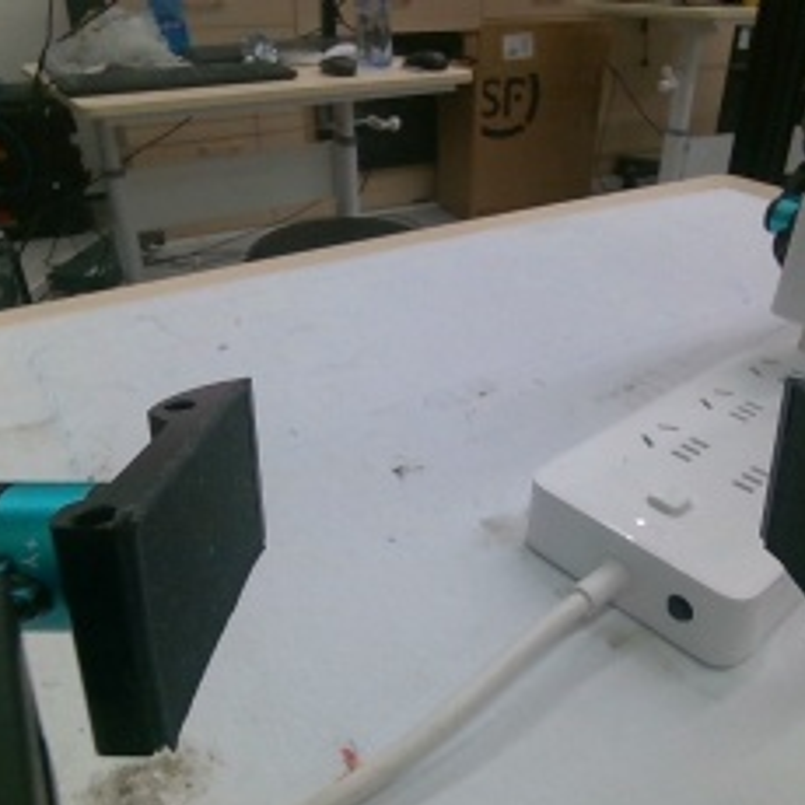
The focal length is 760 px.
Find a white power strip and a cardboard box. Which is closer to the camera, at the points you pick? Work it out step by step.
White power strip: at (645, 498), depth ≈ 26.0 cm
Cardboard box: at (516, 124), depth ≈ 264.8 cm
Depths: 26.0 < 264.8
Answer: white power strip
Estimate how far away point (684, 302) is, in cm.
48.1
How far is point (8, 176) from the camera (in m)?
2.448
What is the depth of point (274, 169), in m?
1.932
